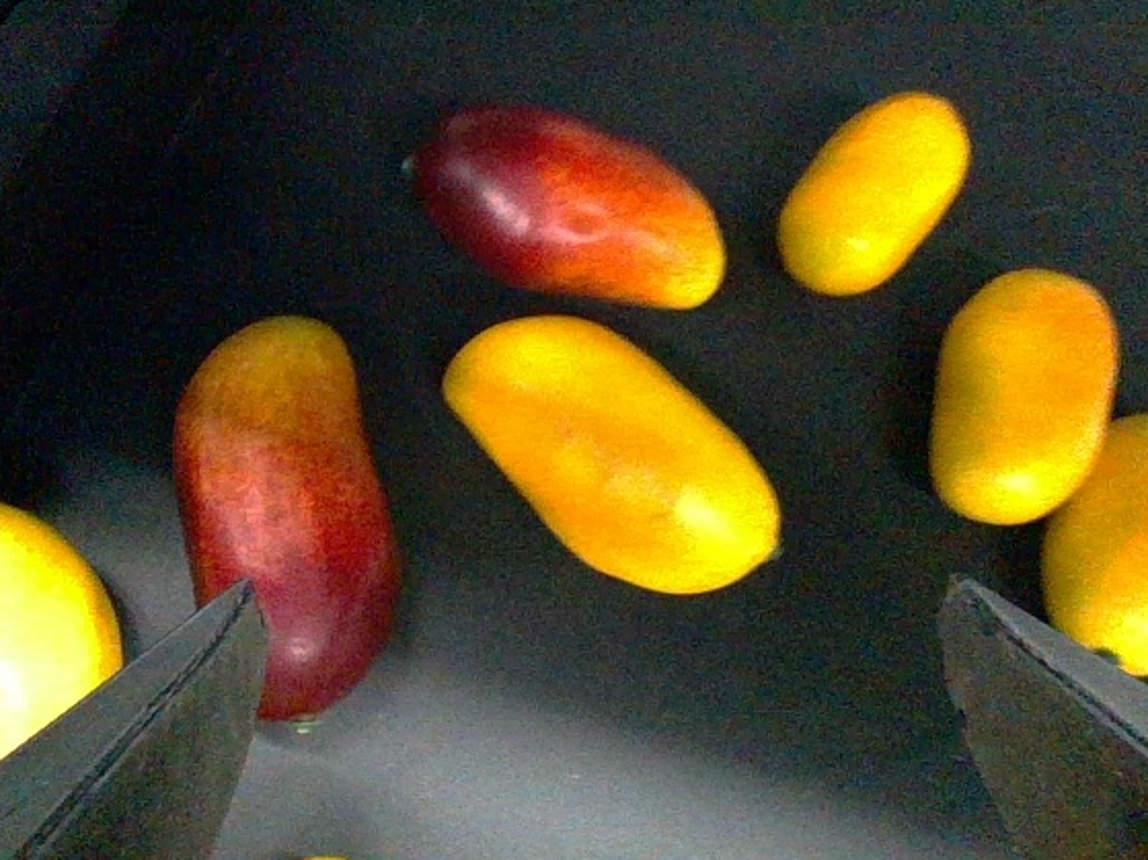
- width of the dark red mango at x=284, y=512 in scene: 5.7 cm
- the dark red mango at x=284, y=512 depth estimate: 22.3 cm
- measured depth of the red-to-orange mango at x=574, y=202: 27.4 cm
